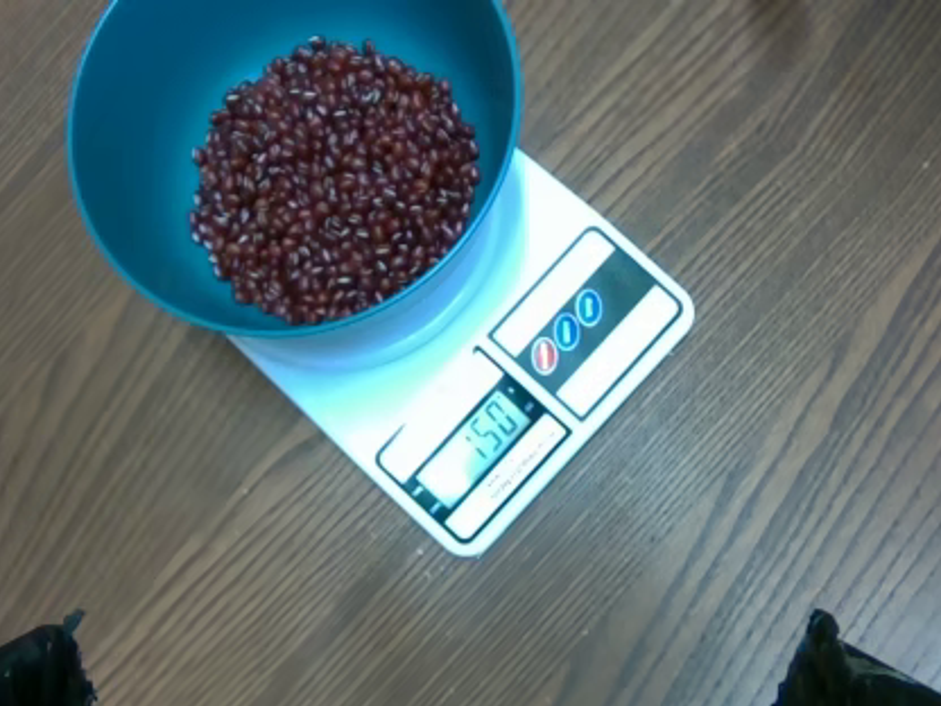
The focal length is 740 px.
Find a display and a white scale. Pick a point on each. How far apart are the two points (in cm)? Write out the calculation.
Display: at (496, 426), depth ≈ 32.0 cm
White scale: at (460, 392), depth ≈ 32.1 cm
Difference in the image plane ≈ 2.2 cm
Depth difference = 32.1 - 32.0 = 0.1 cm
Distance = sqrt(difference in the image plane^2 + depth difference^2) = sqrt(2.2^2 + 0.1^2) = 2.2 cm
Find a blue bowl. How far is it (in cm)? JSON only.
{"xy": [175, 48], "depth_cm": 30.1}
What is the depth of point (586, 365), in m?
0.320
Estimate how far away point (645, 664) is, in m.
0.314
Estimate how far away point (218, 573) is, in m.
0.344
